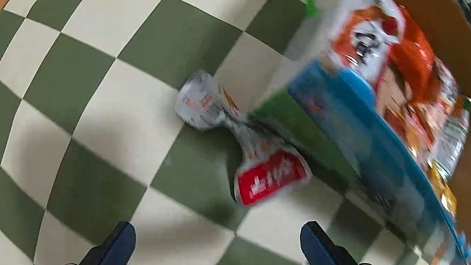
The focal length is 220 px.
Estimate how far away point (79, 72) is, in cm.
14.4
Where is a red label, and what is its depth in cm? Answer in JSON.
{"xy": [272, 178], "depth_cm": 15.6}
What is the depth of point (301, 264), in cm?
17.2
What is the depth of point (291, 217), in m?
0.168
